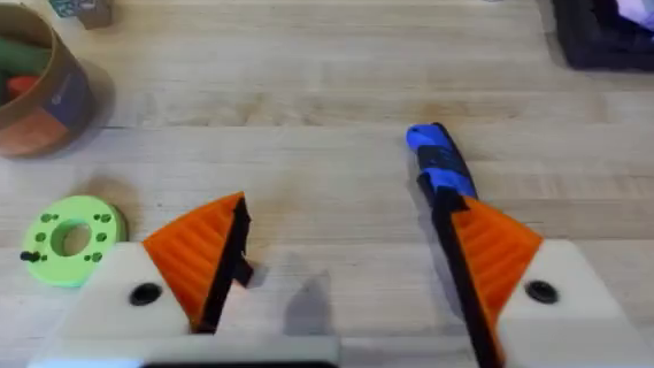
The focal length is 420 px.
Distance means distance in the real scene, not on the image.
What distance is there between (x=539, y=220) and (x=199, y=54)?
0.44 meters

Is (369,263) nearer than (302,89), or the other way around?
(369,263)

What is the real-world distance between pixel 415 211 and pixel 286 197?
0.14 m

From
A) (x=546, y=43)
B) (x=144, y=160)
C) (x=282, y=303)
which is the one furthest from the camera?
(x=546, y=43)

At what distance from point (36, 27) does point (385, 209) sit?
41.1cm

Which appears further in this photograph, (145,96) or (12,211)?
(145,96)

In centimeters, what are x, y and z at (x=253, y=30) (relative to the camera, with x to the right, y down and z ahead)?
(-9.4, -19.8, 53.8)

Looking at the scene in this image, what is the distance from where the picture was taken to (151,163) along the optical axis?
18.27 inches

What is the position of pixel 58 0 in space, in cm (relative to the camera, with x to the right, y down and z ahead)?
(-33.8, -23.1, 52.8)

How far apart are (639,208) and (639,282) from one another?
0.08 m

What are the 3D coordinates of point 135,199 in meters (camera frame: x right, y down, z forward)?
(-0.203, 0.016, 0.448)

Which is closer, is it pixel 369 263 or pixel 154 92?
pixel 369 263

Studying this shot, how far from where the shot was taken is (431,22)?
0.55 meters

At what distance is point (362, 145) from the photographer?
47.5 cm

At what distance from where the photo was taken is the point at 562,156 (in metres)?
0.47

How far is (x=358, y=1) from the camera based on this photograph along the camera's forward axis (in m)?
0.56

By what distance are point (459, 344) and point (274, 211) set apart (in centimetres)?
22.3

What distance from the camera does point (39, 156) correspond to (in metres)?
0.46

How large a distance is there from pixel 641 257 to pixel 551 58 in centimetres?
25.7

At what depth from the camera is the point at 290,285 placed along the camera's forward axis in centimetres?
41.6

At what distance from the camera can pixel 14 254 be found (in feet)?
1.39

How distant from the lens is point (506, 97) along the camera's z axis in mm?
503

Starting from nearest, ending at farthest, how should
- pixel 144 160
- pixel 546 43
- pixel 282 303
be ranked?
pixel 282 303 < pixel 144 160 < pixel 546 43
